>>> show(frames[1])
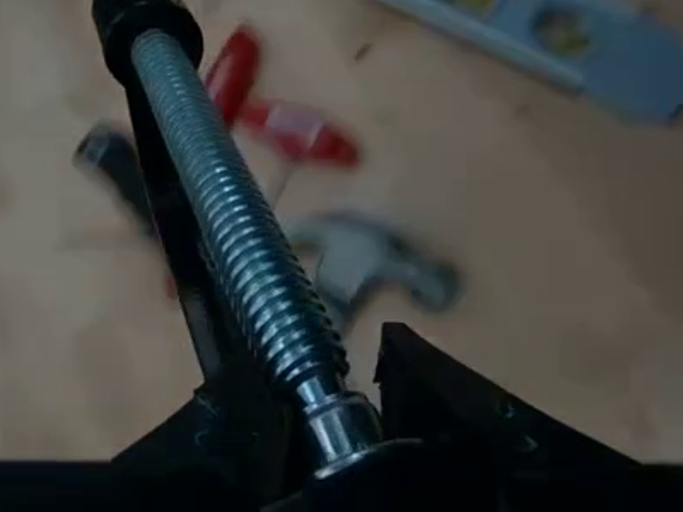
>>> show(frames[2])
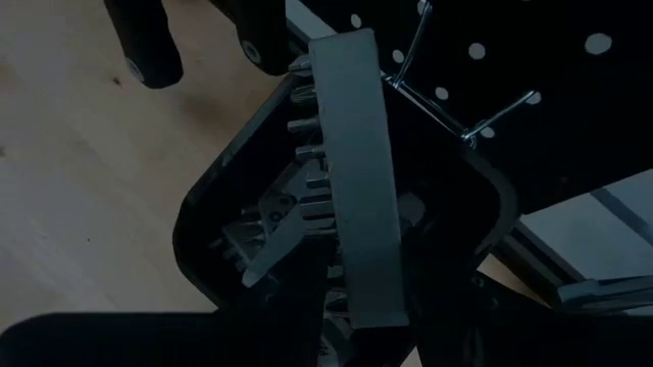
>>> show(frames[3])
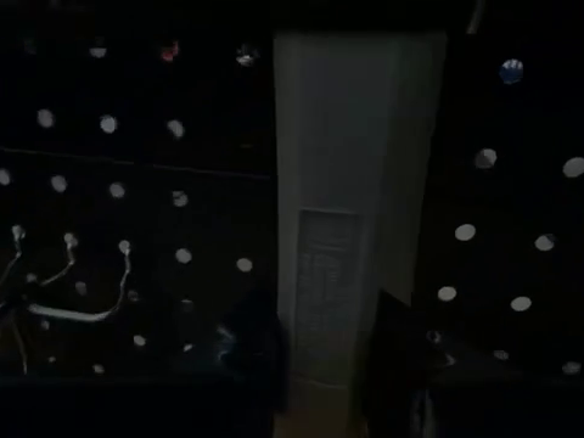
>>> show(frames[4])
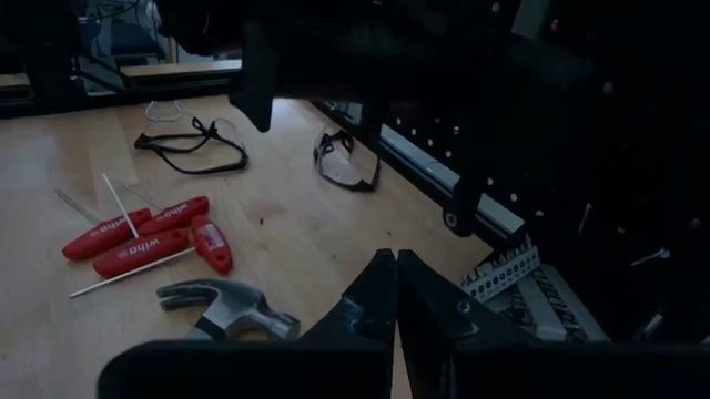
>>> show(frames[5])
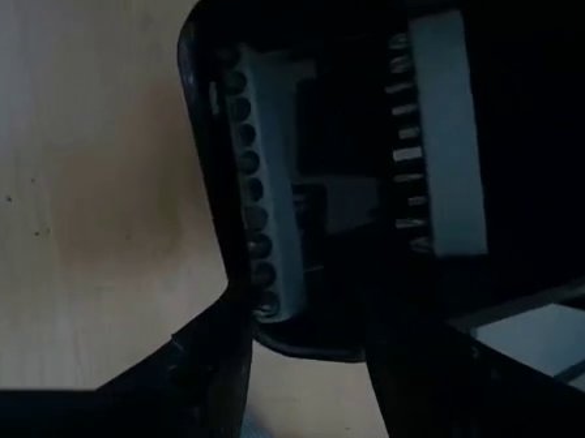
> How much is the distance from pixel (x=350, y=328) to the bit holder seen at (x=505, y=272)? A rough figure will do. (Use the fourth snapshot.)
242 millimetres
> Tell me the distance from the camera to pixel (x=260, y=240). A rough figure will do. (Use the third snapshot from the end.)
189 millimetres
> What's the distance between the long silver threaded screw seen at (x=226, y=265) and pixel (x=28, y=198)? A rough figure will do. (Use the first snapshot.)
375 millimetres
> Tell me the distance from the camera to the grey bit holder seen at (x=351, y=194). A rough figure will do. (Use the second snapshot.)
97 millimetres
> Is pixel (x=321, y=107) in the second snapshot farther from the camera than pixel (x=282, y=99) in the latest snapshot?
No
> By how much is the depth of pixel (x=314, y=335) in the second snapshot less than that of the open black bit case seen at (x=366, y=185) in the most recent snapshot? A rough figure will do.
62 millimetres
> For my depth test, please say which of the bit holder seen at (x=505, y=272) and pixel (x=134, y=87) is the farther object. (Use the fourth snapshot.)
Pixel (x=134, y=87)
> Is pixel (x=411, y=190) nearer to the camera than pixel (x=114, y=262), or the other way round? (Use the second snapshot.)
Pixel (x=411, y=190)
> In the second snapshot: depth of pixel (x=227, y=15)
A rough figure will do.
245 millimetres
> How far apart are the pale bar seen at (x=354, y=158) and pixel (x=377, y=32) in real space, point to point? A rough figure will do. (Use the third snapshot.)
21 millimetres
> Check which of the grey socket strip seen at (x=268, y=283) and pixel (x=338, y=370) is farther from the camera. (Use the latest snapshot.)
Pixel (x=338, y=370)
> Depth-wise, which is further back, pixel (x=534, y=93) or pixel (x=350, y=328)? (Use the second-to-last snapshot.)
Pixel (x=534, y=93)
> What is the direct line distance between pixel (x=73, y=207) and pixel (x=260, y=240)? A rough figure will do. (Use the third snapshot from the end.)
98 millimetres
